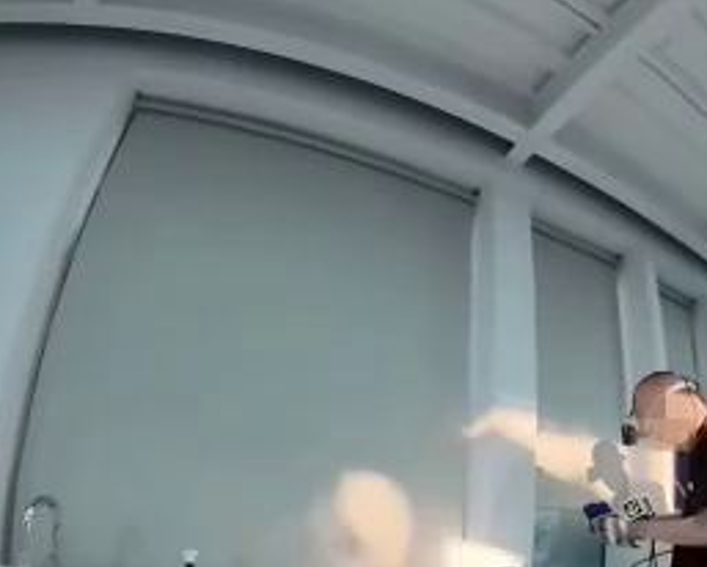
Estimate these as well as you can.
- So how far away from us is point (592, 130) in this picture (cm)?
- ~196.5 centimeters
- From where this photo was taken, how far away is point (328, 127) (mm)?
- ~1827 millimeters
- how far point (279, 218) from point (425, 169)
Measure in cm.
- ~73.5 centimeters
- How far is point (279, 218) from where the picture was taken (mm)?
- ~1654 millimeters
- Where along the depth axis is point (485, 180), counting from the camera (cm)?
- ~197.4 centimeters
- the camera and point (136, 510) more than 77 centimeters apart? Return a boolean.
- True
